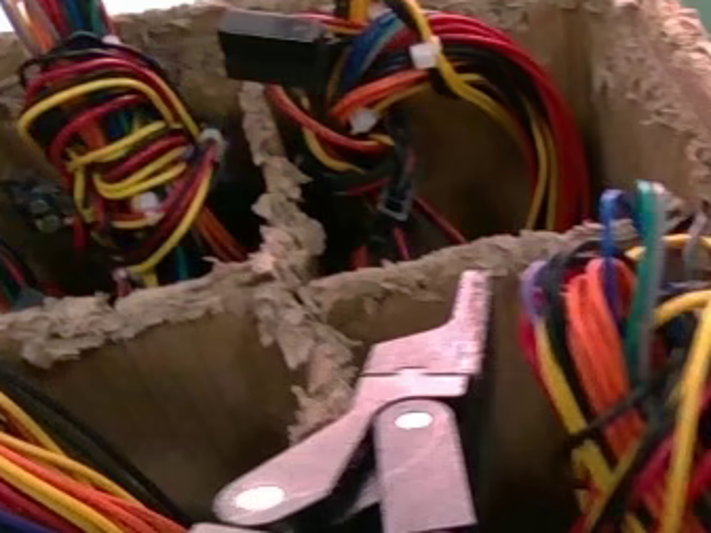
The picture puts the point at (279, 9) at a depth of 258 mm.
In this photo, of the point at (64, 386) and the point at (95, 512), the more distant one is the point at (64, 386).
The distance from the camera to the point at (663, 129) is 217 mm.
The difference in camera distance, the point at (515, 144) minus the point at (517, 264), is 66 mm.
